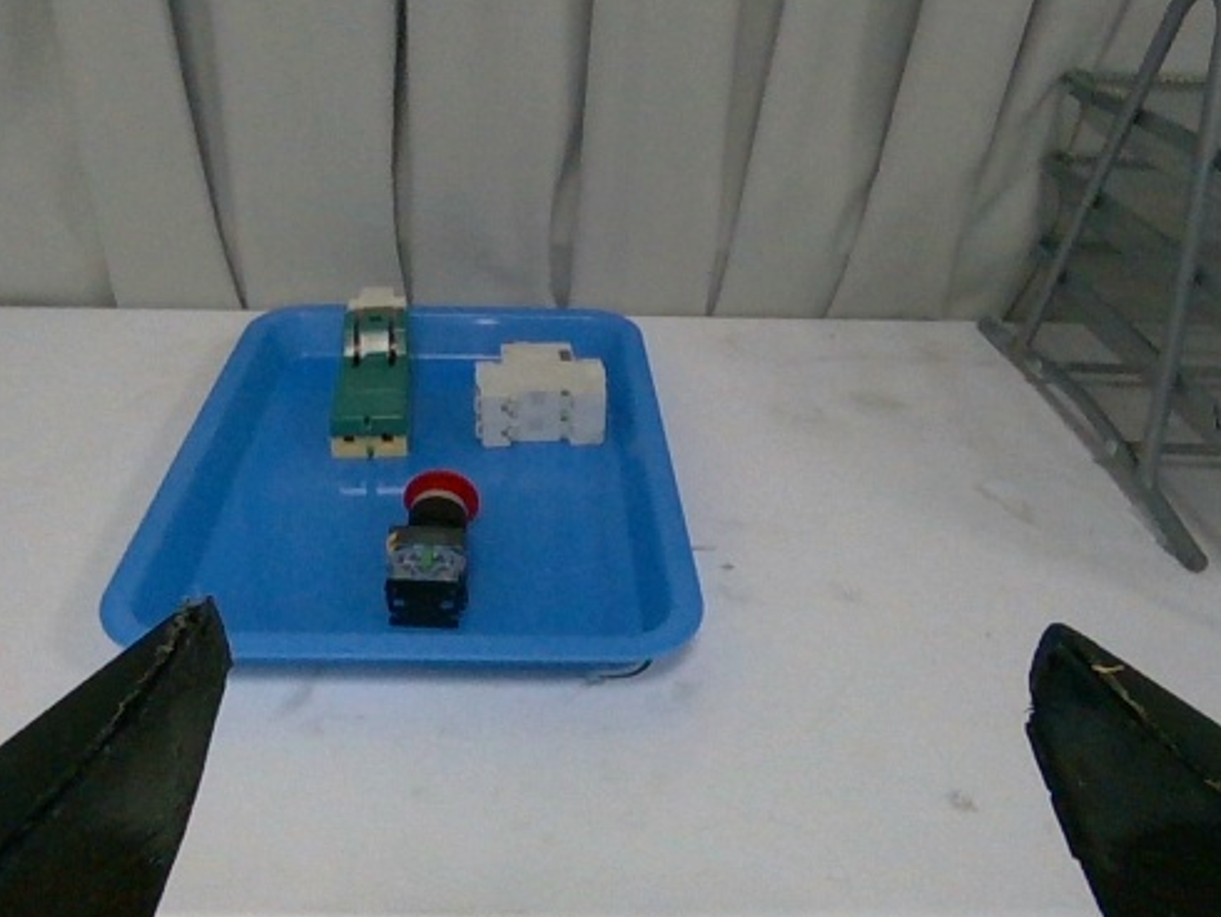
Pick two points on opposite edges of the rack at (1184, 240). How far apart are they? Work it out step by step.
Physical size ≈ 27.2 cm
Edge pixels: (1151, 41), (1151, 522)
Size in the image = 522 - 41 = 481 px
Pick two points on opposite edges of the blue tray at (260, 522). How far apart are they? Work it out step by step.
Physical size ≈ 26.3 cm
Edge pixels: (165, 480), (676, 492)
Size in the image = √((676 - 165)² + (492 - 480)²) = 511 px
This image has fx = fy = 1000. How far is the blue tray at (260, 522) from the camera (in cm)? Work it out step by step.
Depth = focal length · physical size / size in the image = 1000 · 26.3 / 511 = 51.5 cm
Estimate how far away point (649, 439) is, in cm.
56.0
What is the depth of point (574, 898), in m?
0.352
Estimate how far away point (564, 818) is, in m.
0.380
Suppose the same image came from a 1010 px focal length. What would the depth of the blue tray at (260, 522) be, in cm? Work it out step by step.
Depth = focal length · physical size / size in the image = 1010 · 26.3 / 511 = 52.0 cm
